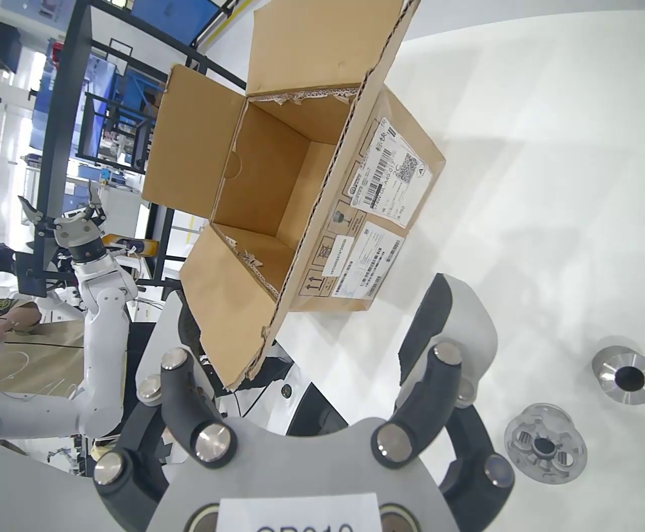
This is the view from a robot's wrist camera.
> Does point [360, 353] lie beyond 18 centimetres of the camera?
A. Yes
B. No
A. Yes
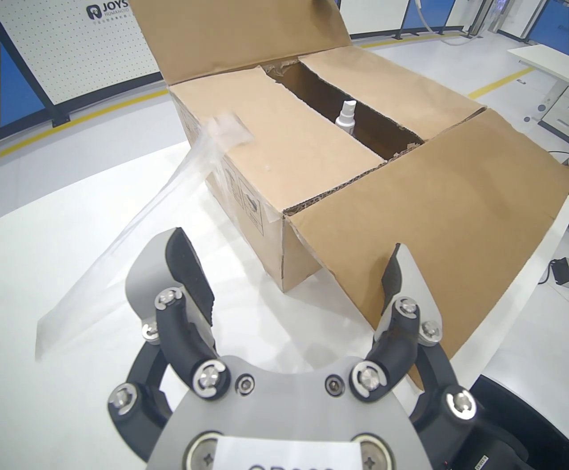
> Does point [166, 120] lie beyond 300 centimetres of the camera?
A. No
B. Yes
A. No
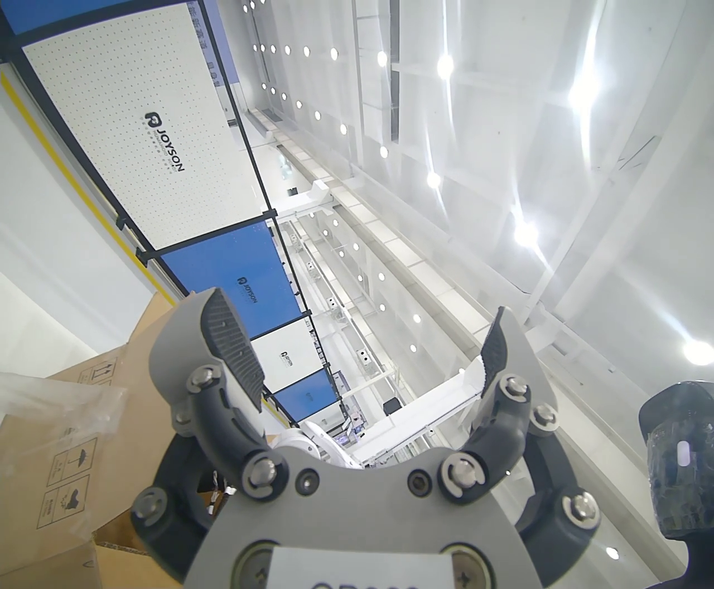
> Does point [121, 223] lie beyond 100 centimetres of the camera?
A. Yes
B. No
A. Yes
